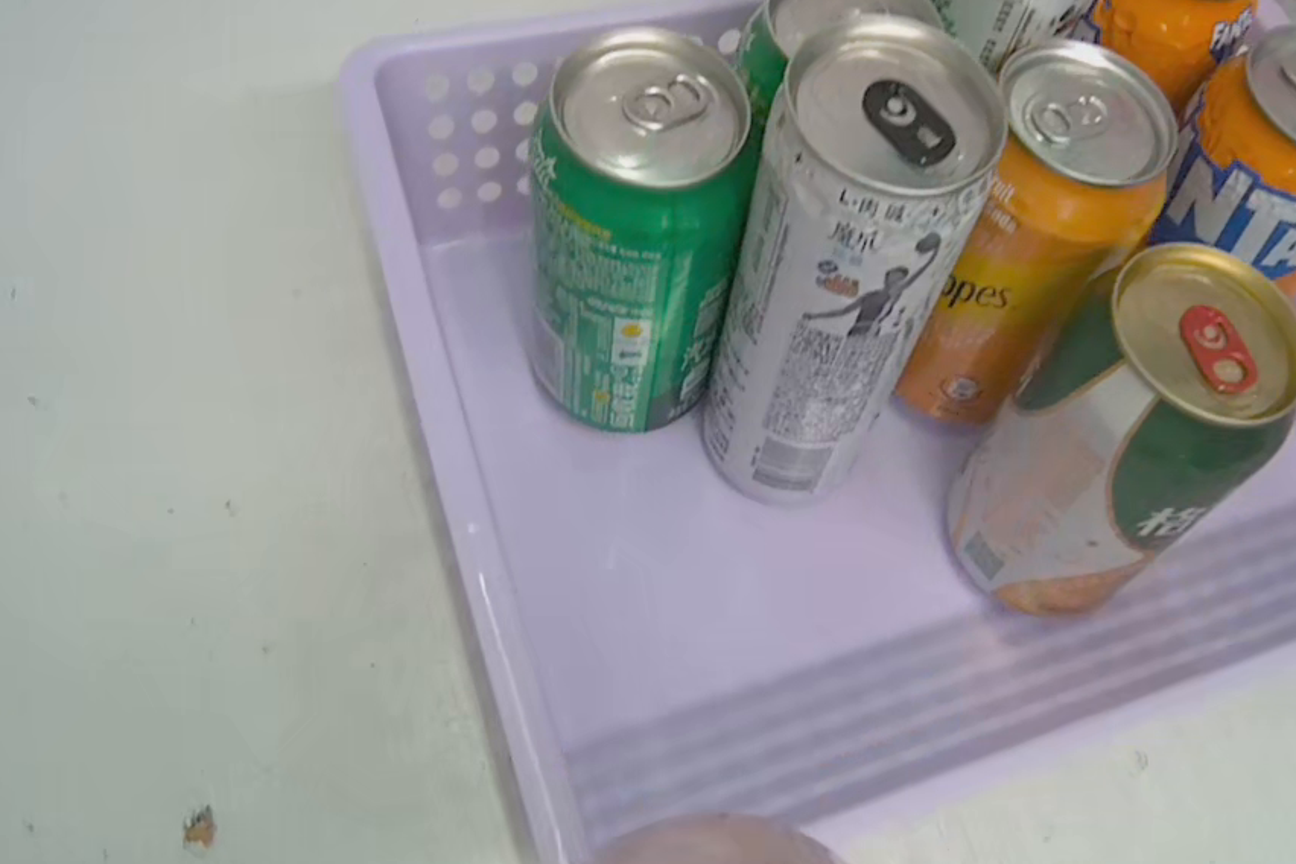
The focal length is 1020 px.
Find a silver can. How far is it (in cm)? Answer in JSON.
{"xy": [890, 116], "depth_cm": 25.0}
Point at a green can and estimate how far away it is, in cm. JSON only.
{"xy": [645, 128], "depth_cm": 27.8}
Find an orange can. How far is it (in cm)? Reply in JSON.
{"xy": [1092, 134], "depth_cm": 29.9}
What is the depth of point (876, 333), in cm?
28.0
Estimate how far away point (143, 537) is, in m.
0.331
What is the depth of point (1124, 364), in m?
0.266
